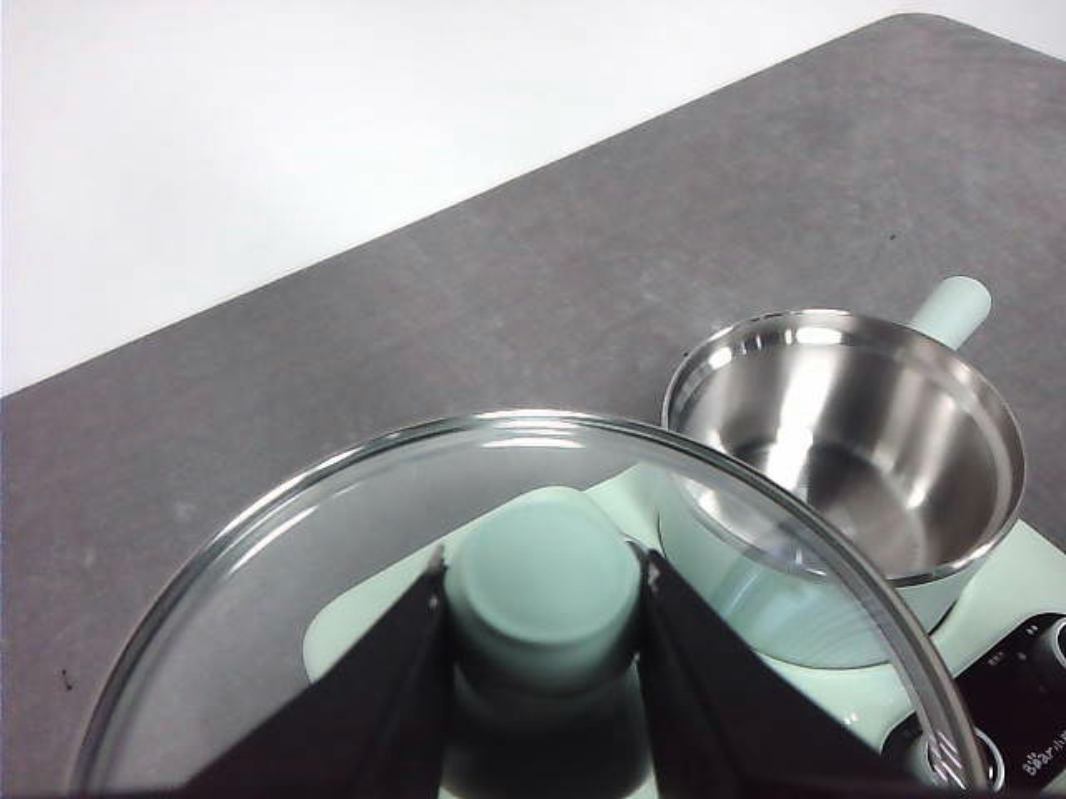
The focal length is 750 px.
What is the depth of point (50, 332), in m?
0.587
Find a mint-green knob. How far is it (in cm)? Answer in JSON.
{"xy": [542, 581], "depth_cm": 10.2}
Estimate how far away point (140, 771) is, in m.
0.137
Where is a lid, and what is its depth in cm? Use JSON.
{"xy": [212, 661], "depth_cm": 15.3}
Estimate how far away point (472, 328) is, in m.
0.613
